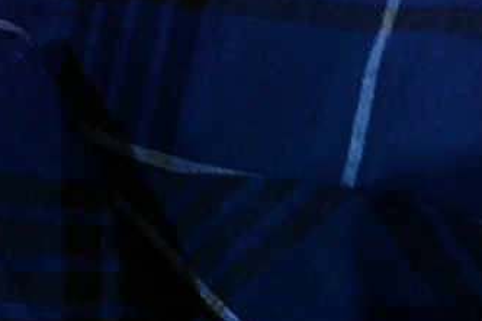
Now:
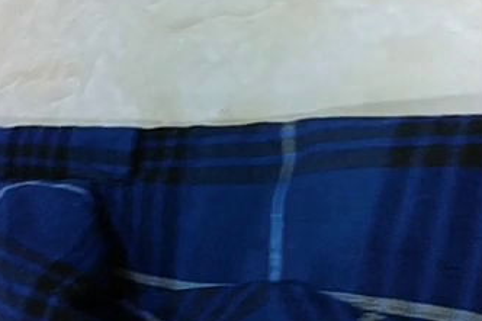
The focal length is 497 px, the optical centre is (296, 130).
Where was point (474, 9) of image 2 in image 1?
out of view
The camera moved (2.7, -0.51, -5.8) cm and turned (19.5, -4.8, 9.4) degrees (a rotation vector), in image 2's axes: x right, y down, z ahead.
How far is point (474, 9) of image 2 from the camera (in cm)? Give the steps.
In image 1: out of view, so can't triangulate
Depth ≈ 17.8 cm
